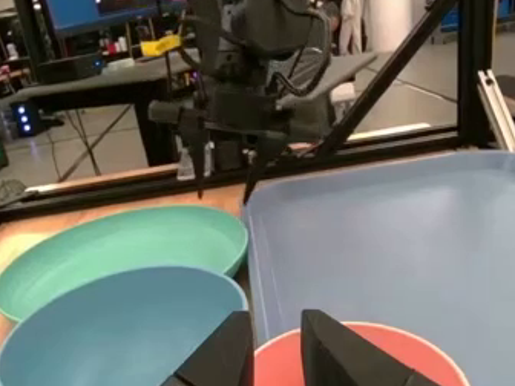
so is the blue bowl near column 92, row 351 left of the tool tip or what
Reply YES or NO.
YES
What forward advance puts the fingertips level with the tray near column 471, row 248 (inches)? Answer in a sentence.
The tray near column 471, row 248 is 13.0 in ahead.
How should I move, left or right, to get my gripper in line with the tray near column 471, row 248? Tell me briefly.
Right, judging by the image.
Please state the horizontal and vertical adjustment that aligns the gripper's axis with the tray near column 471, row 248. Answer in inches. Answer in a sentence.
The sideways and vertical offset from the gripper's axis to the tray near column 471, row 248 is 8.5 in right and 4.2 in down.
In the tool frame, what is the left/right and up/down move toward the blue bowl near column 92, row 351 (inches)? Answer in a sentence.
The gripper should go 4.4 in left and 5.9 in down.
